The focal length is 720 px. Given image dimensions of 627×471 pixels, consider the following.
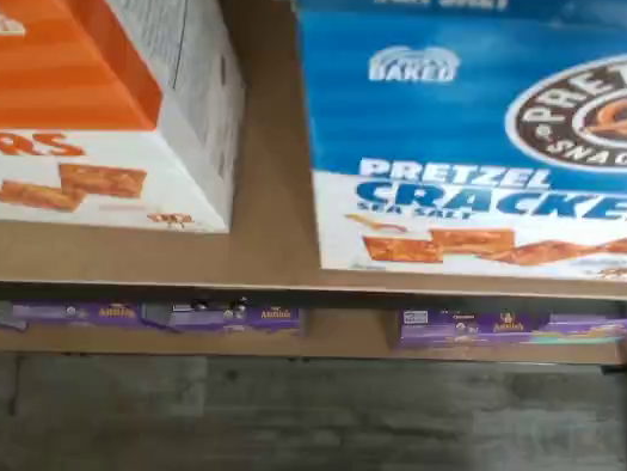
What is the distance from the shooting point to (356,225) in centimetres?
24.0

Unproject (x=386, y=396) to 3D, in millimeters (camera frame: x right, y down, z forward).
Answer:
(102, 225, 1005)

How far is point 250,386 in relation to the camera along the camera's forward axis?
1018 millimetres

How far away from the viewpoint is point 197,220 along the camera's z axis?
0.30 metres

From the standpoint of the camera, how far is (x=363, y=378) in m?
1.01

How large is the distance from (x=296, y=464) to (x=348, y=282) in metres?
0.73

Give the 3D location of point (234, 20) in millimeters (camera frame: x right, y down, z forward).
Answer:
(-37, -102, 345)

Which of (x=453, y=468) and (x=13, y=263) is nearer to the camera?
(x=13, y=263)

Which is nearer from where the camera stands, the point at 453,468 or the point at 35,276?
the point at 35,276

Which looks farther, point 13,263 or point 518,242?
point 13,263

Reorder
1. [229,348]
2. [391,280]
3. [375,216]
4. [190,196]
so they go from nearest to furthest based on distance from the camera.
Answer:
1. [375,216]
2. [190,196]
3. [391,280]
4. [229,348]

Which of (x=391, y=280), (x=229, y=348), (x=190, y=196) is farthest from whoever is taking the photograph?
(x=229, y=348)

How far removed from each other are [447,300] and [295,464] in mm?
708

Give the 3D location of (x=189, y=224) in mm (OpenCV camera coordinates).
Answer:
(-53, -5, 308)

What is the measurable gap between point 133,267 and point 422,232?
0.464 feet

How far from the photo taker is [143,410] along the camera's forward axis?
1.02 m

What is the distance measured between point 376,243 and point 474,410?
0.80m

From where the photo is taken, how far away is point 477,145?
0.17 meters

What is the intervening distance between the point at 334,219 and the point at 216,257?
101 millimetres

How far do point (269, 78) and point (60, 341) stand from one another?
766mm

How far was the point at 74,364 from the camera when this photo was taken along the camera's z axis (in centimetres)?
103.7

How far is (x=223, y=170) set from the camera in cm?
29.6

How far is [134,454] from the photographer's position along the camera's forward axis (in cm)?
100.6
